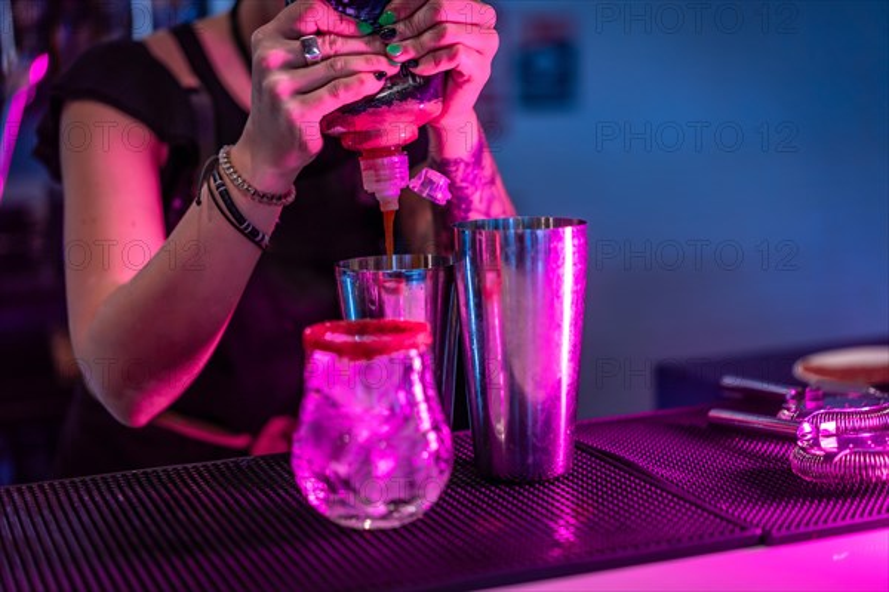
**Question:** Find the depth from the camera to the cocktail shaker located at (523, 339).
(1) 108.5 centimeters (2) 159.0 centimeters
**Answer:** (1) 108.5 centimeters

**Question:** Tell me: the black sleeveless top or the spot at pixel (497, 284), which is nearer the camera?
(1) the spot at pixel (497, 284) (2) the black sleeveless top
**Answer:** (1) the spot at pixel (497, 284)

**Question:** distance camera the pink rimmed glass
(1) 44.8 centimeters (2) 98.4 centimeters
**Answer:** (2) 98.4 centimeters

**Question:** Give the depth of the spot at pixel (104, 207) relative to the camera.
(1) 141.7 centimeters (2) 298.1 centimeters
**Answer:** (1) 141.7 centimeters

